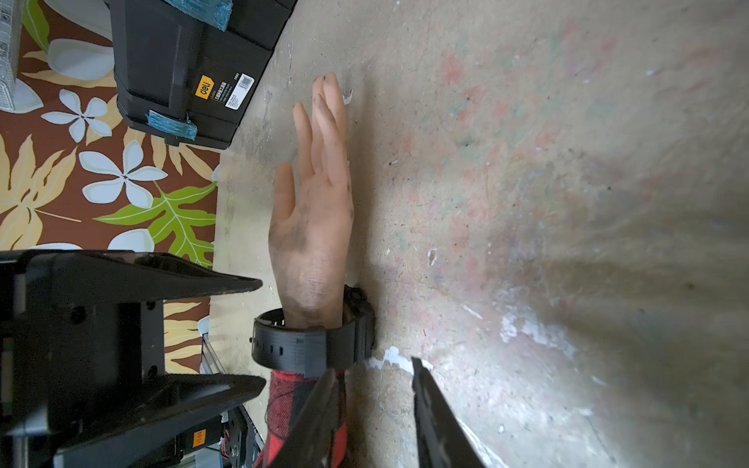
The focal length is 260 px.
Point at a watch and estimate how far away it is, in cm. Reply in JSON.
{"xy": [305, 351], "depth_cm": 15.2}
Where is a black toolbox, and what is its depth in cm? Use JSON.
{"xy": [188, 69], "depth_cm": 39.2}
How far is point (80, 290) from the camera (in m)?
0.12
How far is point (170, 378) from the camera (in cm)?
16.4
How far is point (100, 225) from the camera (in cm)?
57.5
